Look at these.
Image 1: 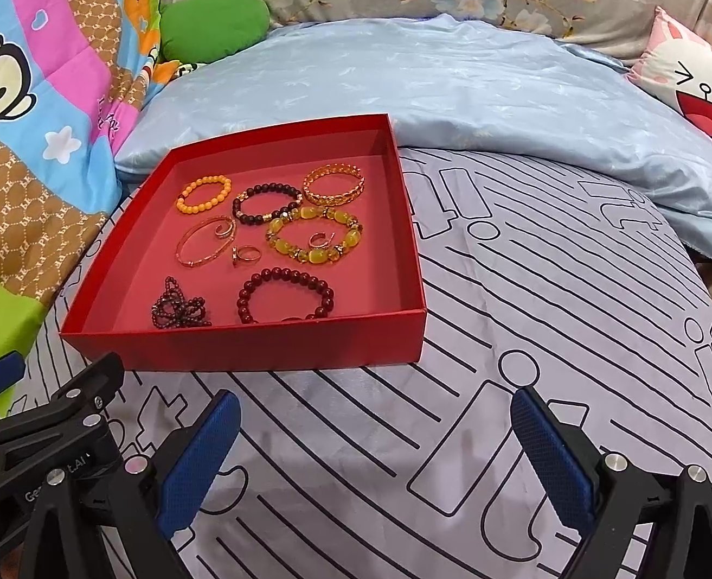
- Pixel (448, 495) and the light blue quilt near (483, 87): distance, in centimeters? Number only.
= 47.7
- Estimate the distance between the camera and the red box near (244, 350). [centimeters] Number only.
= 16.8
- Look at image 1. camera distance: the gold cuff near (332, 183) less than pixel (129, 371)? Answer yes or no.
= no
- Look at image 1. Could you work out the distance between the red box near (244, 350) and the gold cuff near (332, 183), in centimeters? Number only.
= 19.2
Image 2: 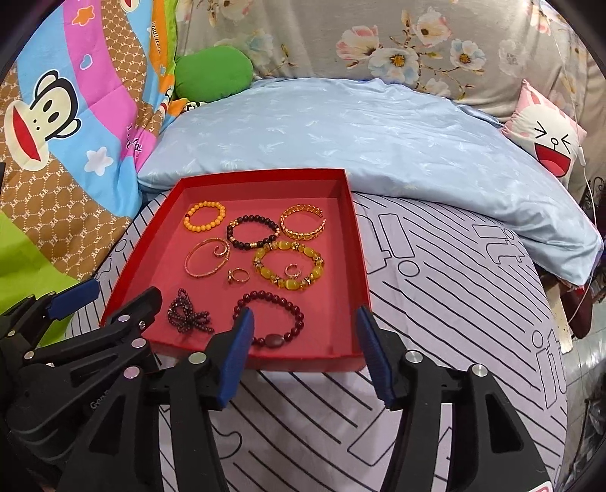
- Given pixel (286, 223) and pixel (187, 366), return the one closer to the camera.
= pixel (187, 366)
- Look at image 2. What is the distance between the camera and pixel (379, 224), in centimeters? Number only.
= 28.9
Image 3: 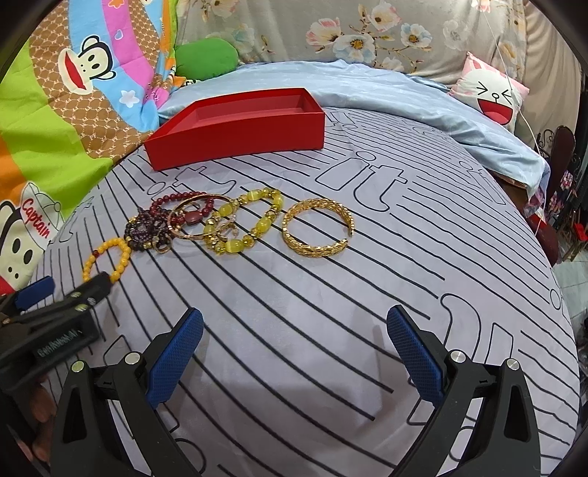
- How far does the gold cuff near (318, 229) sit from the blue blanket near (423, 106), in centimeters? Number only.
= 49.7
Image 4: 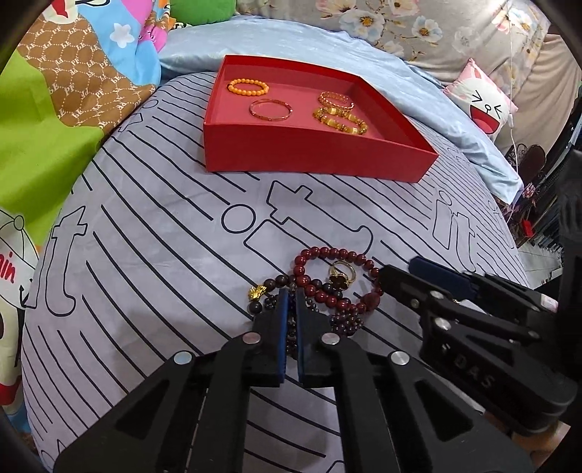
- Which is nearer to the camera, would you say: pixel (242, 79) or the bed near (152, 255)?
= bed near (152, 255)
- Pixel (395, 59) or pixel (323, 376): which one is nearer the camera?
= pixel (323, 376)
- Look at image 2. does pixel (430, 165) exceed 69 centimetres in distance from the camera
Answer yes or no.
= no
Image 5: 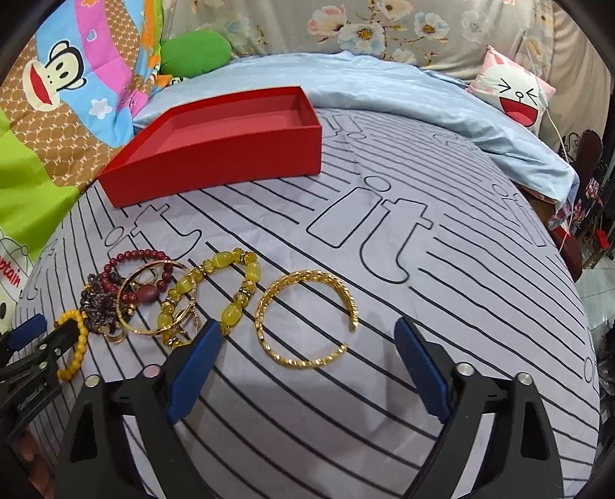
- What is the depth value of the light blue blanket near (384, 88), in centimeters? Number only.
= 40.1
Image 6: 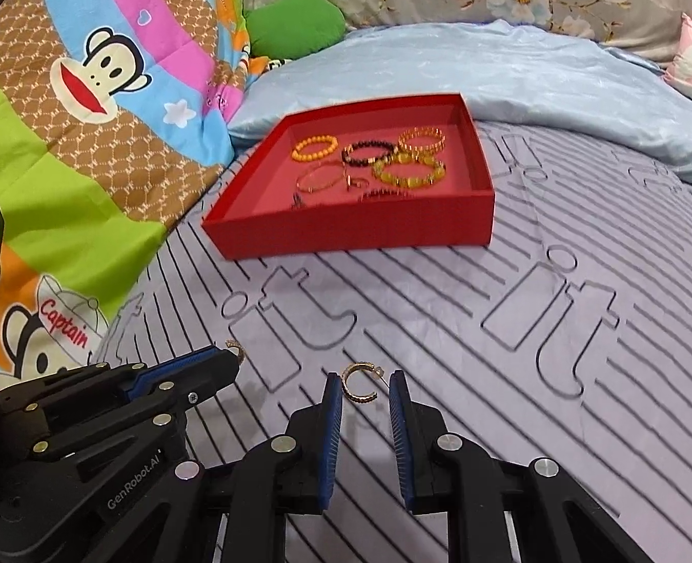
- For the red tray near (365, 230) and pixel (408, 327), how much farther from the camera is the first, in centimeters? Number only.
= 3.4
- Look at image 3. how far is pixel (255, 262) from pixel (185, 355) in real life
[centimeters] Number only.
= 8.7
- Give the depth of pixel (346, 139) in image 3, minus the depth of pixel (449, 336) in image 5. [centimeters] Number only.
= 17.8
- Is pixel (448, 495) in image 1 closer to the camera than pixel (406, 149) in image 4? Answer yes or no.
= yes
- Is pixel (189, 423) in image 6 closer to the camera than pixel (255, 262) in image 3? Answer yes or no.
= no
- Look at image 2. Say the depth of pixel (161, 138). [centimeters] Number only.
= 46.0
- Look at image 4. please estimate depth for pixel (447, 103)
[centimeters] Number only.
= 63.6
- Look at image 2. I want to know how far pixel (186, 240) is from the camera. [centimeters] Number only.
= 28.3
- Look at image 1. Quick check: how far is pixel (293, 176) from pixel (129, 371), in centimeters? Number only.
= 23.3
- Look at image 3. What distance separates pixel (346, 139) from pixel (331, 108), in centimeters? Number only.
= 18.7
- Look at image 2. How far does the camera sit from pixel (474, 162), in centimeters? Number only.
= 36.8
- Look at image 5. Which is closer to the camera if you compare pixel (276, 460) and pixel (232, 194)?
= pixel (276, 460)
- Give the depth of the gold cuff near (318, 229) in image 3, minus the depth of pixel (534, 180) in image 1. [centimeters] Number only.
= -10.9
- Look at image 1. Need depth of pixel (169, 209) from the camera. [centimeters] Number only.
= 31.3
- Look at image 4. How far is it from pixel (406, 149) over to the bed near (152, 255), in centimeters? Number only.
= 23.4
